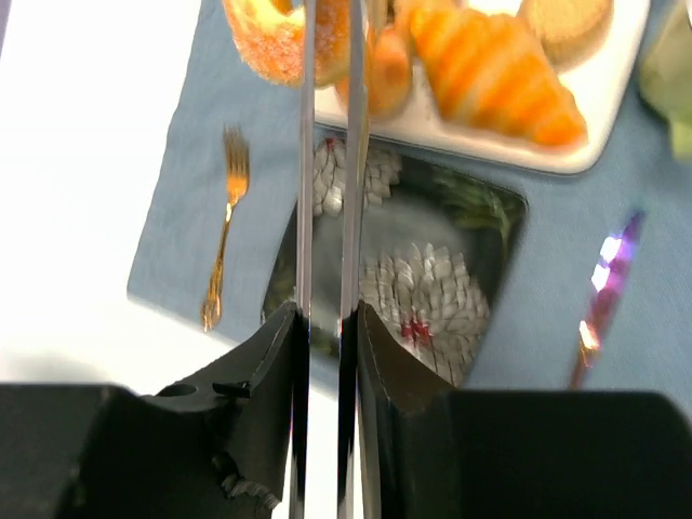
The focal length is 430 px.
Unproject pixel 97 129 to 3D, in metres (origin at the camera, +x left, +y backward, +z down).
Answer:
(0.292, -0.492, -0.161)

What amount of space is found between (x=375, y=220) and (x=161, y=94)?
285mm

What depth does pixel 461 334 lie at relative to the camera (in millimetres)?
347

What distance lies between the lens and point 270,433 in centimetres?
9.6

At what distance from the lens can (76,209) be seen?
1.657ft

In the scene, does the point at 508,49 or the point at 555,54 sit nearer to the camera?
the point at 508,49

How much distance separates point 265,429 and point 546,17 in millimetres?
334

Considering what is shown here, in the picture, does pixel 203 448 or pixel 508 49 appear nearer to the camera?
pixel 203 448

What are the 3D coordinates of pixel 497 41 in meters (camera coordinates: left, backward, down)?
(-0.100, -0.278, -0.149)

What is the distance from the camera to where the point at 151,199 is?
0.465 m

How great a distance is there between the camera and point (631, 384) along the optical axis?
0.320 metres

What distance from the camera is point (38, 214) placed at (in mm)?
527

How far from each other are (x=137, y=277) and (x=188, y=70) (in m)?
0.232

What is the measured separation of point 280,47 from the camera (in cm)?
18.4

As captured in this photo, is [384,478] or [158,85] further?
[158,85]

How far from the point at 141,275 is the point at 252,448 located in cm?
44.8

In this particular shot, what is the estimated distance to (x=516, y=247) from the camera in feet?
1.130
